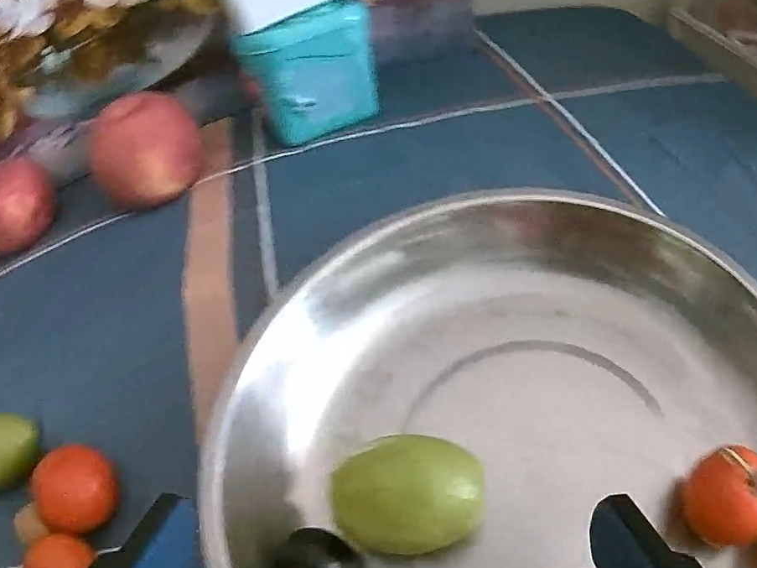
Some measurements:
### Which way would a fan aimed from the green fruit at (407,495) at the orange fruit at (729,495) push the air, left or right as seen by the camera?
Right

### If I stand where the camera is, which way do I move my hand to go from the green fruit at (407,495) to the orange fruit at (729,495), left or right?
Right

